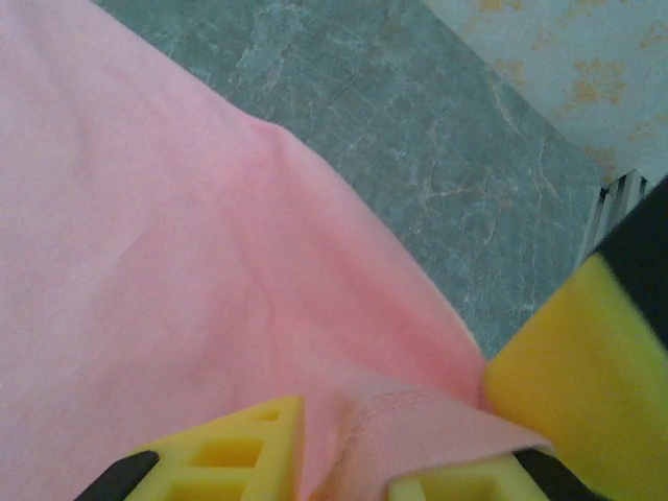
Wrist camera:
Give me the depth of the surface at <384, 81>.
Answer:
The surface at <384, 81> sits 32.5 centimetres from the camera.
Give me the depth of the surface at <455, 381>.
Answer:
The surface at <455, 381> sits 22.2 centimetres from the camera.
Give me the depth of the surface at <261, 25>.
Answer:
The surface at <261, 25> sits 29.0 centimetres from the camera.
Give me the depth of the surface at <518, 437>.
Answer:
The surface at <518, 437> sits 6.8 centimetres from the camera.
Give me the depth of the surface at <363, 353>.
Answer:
The surface at <363, 353> sits 21.5 centimetres from the camera.
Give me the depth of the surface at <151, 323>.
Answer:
The surface at <151, 323> sits 17.7 centimetres from the camera.
